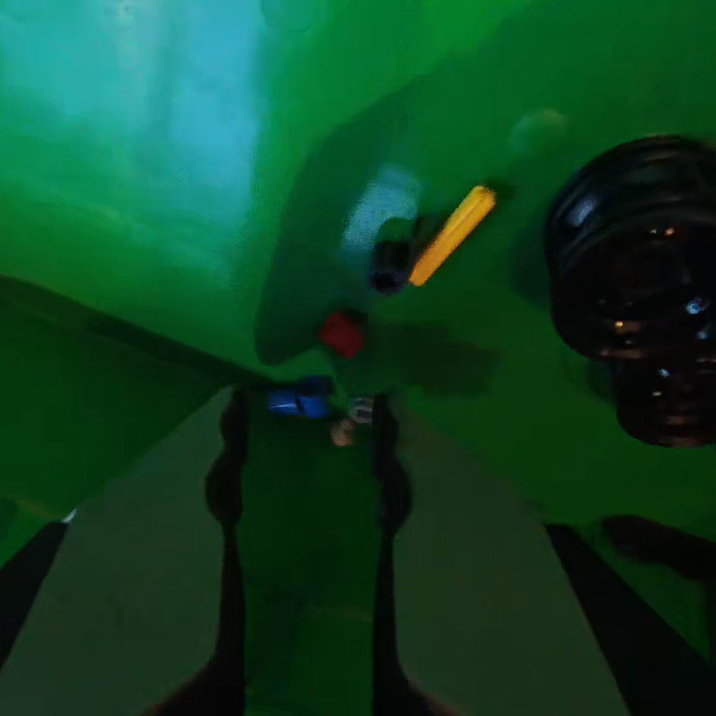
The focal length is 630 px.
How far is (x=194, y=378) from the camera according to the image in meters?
0.163

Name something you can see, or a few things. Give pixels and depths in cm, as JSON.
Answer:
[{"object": "dark pin", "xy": [390, 264], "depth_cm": 12.5}, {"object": "green bin", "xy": [66, 50], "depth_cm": 11.2}, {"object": "red bush", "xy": [341, 333], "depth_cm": 14.1}, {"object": "yellow axle", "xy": [452, 234], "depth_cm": 12.1}, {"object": "small blue pin", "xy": [296, 399], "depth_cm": 16.0}]

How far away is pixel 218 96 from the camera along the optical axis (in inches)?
4.51

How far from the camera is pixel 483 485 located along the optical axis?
0.101 m

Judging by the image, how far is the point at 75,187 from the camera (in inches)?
5.14
